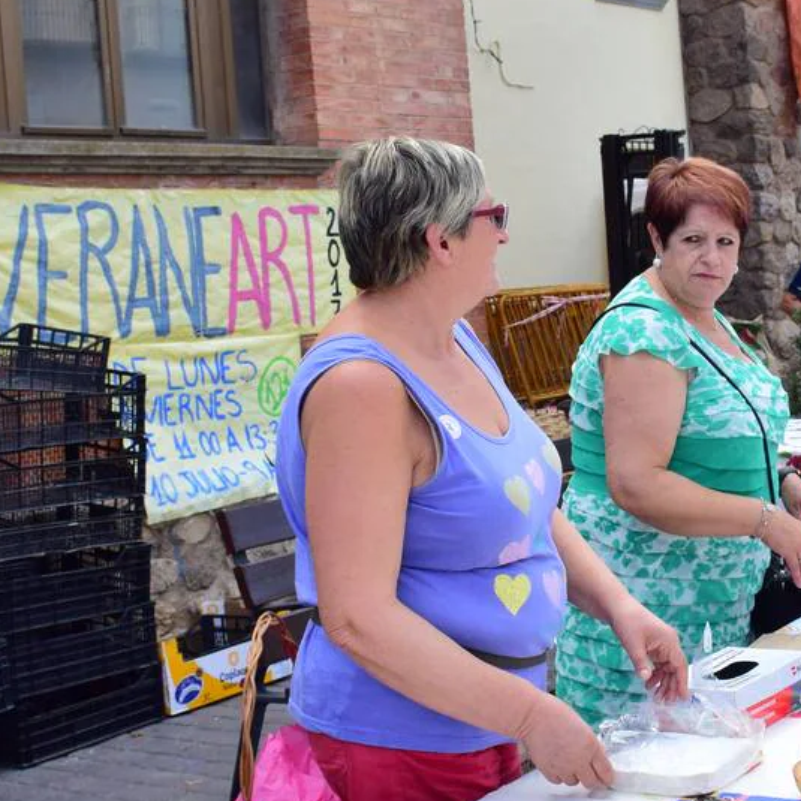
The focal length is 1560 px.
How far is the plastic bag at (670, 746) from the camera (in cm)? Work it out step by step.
Endpoints: (605, 753), (763, 733)
True size ≈ 25.7 cm
Apparent size = sqrt((763 - 605)^2 + (753 - 733)^2) = 159 px
Distance = focal length * true size / apparent size = 1560 * 25.7 / 159 = 252.2 cm
